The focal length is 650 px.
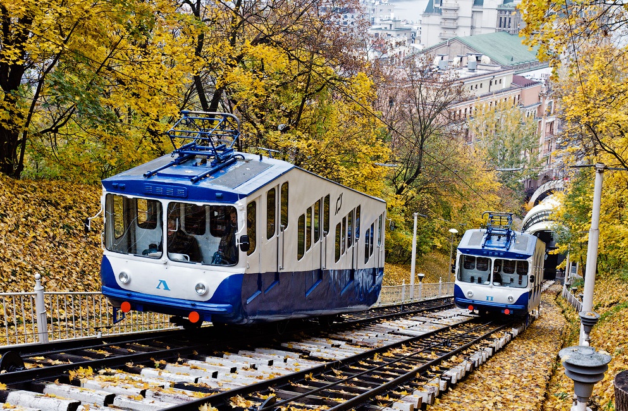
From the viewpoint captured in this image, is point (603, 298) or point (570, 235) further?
point (570, 235)

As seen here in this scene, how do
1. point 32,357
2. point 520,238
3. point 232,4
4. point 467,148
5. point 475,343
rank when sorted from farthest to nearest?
point 467,148 → point 232,4 → point 520,238 → point 475,343 → point 32,357

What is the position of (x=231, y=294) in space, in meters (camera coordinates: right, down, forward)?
(-1.28, 1.40, 10.10)

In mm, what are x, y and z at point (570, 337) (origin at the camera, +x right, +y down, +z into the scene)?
(9168, 4720, 23172)

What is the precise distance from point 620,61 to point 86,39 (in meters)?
23.4

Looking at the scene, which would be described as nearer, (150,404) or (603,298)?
(150,404)

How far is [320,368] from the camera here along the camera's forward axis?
412 inches

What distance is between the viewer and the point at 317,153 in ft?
85.0

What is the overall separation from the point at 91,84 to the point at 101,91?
44 cm

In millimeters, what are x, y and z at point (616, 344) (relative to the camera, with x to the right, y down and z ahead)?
(7161, 3303, 15336)

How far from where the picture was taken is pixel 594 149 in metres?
23.1

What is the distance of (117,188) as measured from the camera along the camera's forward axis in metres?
10.8

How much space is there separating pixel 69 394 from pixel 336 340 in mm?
8054

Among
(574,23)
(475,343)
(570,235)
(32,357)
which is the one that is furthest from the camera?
(570,235)

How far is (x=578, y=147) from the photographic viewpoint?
26.8 m

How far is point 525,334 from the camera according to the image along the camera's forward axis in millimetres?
22922

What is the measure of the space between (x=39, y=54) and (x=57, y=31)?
155 centimetres

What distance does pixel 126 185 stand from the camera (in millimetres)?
10680

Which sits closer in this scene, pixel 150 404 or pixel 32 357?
pixel 150 404

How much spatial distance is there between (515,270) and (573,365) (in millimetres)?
16136

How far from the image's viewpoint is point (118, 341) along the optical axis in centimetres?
1066

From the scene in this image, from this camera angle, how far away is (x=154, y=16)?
63.2 feet

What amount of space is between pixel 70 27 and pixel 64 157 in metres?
5.16
